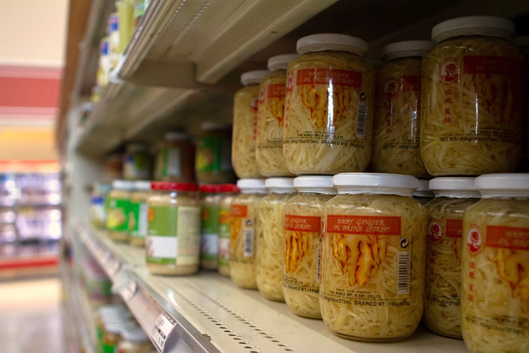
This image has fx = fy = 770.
Need to know how long the red label at 364,225 is before moving on.
a) 55.9 centimeters b) 5.7 centimeters c) 12.2 centimeters d) 26.1 centimeters
Answer: b
I need the width of the jar with green and white label at 172,228.
a) 6.4 centimeters b) 10.7 centimeters c) 3.8 centimeters
Answer: a
Does the glass jar at 373,257 stretch wider than 10 centimeters?
a) Yes b) No
Answer: b
